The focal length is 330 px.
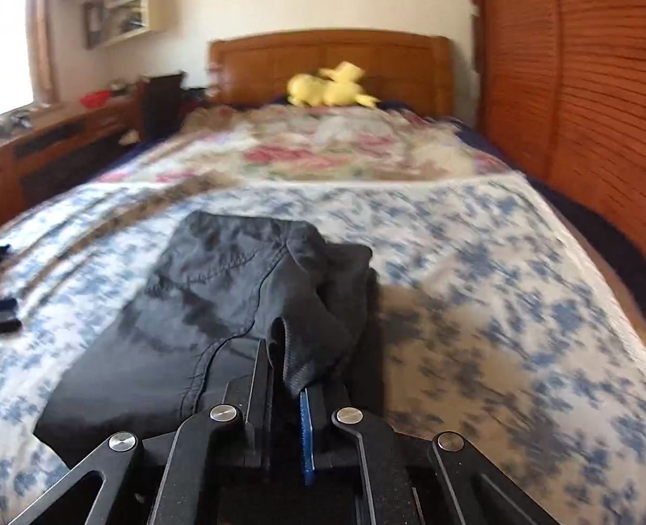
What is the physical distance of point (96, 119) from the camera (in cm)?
135.5

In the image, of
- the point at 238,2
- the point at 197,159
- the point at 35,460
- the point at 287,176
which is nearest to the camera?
the point at 35,460

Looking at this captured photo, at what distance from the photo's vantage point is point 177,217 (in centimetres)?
62.6

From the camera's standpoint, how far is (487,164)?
29.05 inches

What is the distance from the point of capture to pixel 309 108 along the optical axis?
150.8 centimetres

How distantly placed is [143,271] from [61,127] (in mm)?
1366

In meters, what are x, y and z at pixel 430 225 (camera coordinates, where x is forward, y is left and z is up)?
(0.563, -0.193, 0.066)

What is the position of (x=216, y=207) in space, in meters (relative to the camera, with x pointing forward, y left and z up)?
(0.663, 0.223, 0.117)

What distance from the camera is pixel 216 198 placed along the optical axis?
703 mm

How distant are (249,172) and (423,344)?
0.695 meters

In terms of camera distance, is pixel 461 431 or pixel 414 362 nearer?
pixel 461 431

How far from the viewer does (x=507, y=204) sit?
1.868ft

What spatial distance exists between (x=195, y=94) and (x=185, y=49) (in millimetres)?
396

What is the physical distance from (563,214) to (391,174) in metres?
0.440

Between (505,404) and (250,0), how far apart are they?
87.02 inches

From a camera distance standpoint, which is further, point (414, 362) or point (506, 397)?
point (414, 362)

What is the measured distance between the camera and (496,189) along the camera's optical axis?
61.9 cm

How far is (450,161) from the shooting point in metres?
0.818

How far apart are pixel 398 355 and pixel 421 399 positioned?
2.38 inches

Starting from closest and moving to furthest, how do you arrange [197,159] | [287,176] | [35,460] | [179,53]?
[35,460], [287,176], [197,159], [179,53]

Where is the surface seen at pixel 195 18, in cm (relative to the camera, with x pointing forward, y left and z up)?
(157.0, 76.2, 159.0)

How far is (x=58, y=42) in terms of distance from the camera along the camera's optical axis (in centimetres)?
118.6

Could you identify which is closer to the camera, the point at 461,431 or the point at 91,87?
the point at 461,431
